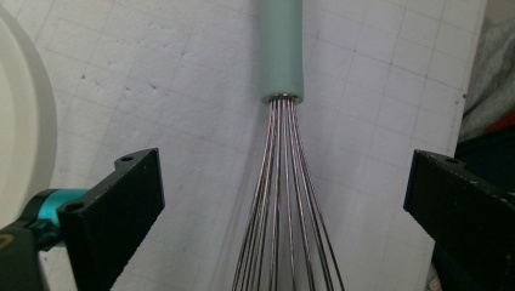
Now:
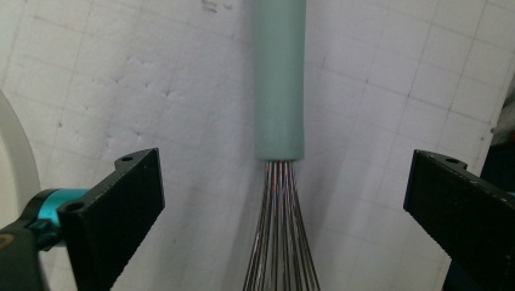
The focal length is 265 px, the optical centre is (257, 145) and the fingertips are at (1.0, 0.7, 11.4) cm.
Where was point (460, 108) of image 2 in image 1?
[435, 76]
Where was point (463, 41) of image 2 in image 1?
[432, 23]
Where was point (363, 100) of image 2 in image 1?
[352, 65]
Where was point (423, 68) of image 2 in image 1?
[401, 42]
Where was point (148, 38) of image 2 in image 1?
[169, 8]
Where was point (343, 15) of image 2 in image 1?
out of view
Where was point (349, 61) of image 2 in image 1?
[339, 33]
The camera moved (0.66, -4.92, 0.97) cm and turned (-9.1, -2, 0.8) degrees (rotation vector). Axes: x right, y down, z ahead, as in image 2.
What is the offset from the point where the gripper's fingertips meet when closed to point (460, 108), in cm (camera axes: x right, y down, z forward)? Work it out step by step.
In image 1: (435, 76)
Lens distortion: small
With the camera's turn undone = (435, 76) rotated by (9.1, 2, -0.8) degrees = (458, 23)
Shift in y = 23 - 108 = -85 px
Pixels from centre = 23 - 145 = -122 px
Depth = (focal length · move down - pixels from centre · move ahead) / shift = (265 · (-4.92) - (-122) · 0.97) / (-85) = (-1303.8 - (-118.34)) / (-85) = -1185.46 / (-85) = 13.9 cm
Right of the camera ≈ 10.8 cm
Down from the camera ≈ -2.0 cm
Offset = (right, down, depth) - fingertips = (10.8, -2.0, 13.9) - (1.0, 0.7, 11.4) = (9.8, -2.7, 2.5) cm
Is that point where the fingertips would close? no
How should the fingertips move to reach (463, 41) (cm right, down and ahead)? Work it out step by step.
In image 1: (432, 23)
Lens distortion: small
With the camera's turn undone = (432, 23) rotated by (9.1, 2, -0.8) degrees = (461, -40)
Shift in y = -40 - 41 = -81 px
Pixels from centre = -40 - 145 = -185 px
Depth = (focal length · move down - pixels from centre · move ahead) / shift = (265 · (-4.92) - (-185) · 0.97) / (-81) = (-1303.8 - (-179.45)) / (-81) = -1124.35 / (-81) = 13.9 cm
Right of the camera ≈ 11.0 cm
Down from the camera ≈ -5.5 cm
Offset = (right, down, depth) - fingertips = (11.0, -5.5, 13.9) - (1.0, 0.7, 11.4) = (10.0, -6.2, 2.5) cm
Is that point where the fingertips would close? no
